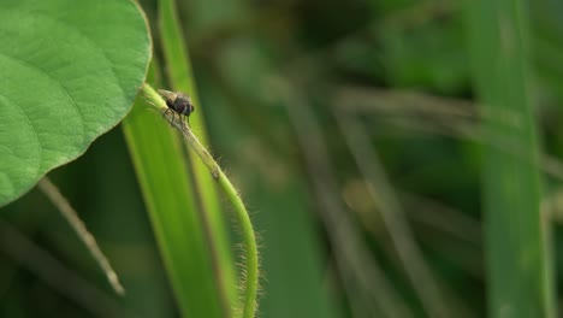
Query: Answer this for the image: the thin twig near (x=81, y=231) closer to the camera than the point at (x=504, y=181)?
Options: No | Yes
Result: Yes
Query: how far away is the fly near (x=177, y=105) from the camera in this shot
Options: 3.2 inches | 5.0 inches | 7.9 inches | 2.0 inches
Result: 7.9 inches
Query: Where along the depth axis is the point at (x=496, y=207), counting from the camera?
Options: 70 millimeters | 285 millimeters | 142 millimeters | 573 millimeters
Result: 285 millimeters
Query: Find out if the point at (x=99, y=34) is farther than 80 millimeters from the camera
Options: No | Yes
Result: Yes
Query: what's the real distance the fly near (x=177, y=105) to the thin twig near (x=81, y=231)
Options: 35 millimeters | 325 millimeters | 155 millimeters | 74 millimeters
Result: 35 millimeters
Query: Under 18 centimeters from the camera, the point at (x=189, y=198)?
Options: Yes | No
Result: No
